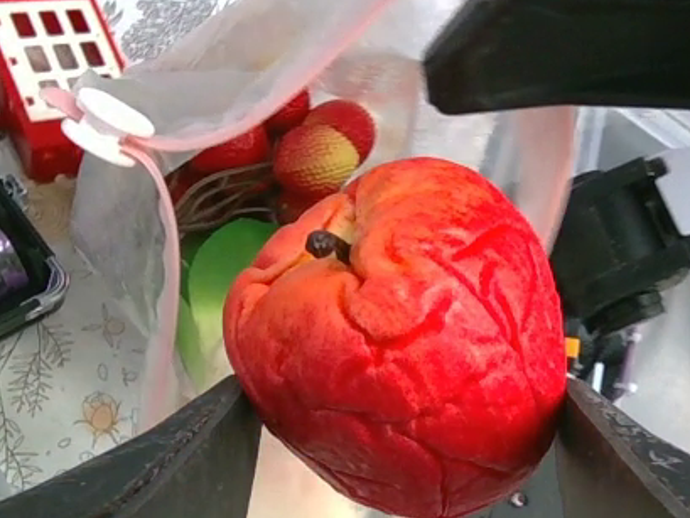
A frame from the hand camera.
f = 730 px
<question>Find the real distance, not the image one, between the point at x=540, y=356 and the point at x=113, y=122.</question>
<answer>9.5 centimetres</answer>
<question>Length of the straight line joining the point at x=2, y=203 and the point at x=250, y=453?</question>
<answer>26.5 centimetres</answer>
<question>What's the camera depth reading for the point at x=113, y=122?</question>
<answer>15.1 centimetres</answer>
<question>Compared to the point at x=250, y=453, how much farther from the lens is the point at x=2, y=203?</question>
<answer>21.6 centimetres</answer>
